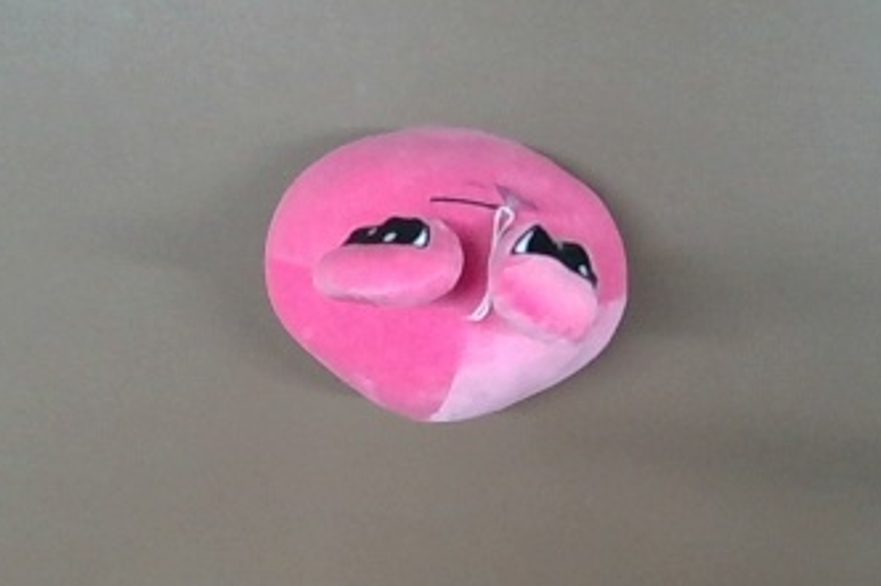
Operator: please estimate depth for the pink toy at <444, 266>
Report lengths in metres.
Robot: It's about 0.421m away.
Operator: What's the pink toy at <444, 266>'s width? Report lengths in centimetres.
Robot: 18.6cm
